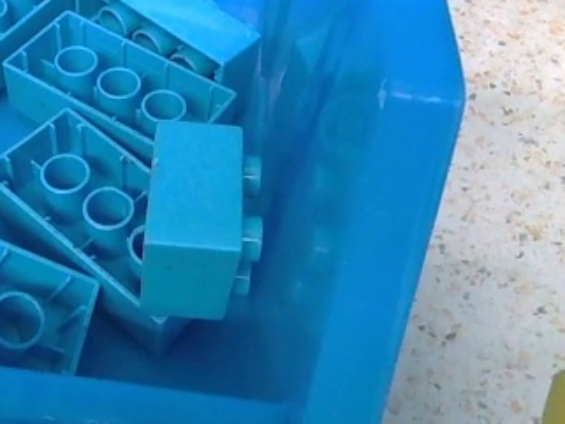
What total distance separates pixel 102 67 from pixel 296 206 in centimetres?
10.4

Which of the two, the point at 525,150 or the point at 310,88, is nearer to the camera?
the point at 310,88

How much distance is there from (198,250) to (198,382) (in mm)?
54

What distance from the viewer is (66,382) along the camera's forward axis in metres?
0.116

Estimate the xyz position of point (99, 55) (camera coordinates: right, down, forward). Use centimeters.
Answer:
(-5.7, -4.9, 20.7)

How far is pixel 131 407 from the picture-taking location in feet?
0.380

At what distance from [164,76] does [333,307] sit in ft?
0.396

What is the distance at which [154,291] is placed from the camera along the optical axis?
0.144 metres

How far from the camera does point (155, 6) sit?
0.210m

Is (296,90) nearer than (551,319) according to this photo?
Yes

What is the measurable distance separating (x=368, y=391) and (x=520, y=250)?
0.429 feet

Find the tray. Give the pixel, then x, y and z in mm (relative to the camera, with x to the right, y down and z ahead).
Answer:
(398, 73), at (15, -18, 91)

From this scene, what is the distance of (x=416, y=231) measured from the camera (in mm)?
97

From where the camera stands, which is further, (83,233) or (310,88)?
(83,233)

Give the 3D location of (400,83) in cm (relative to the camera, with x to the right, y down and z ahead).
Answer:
(1.5, -1.7, 9.0)

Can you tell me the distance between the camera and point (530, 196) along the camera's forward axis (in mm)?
237

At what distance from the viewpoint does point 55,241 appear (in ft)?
0.539

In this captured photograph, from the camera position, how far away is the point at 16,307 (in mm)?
149
